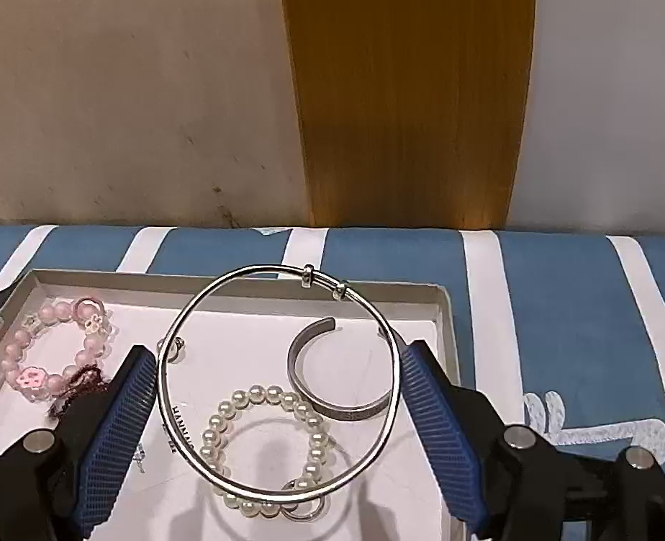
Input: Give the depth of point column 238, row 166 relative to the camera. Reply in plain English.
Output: Point column 238, row 166 sits 35.7 cm from the camera.
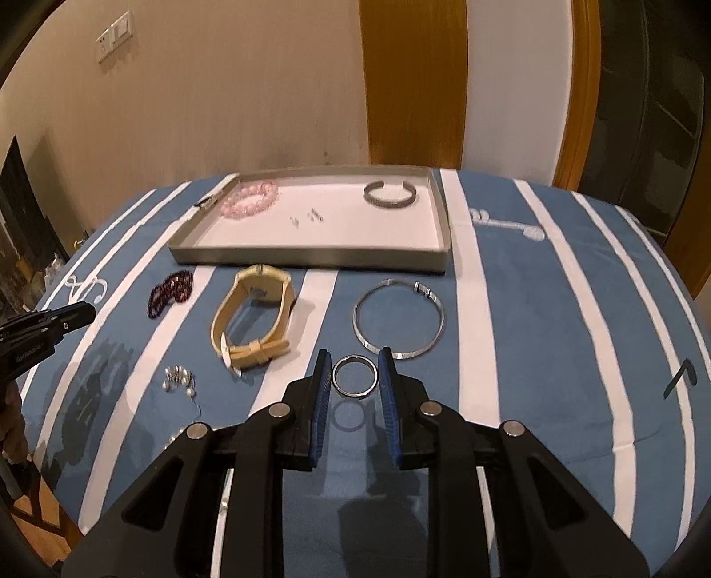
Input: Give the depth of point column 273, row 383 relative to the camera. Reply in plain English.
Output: Point column 273, row 383 sits 17.6 cm from the camera.
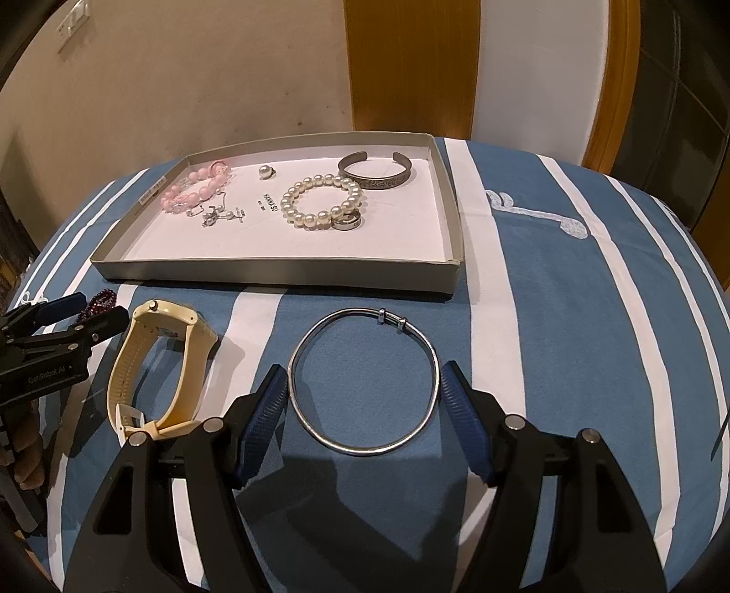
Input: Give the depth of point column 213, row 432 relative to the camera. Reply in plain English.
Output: Point column 213, row 432 sits 6.7 cm from the camera.
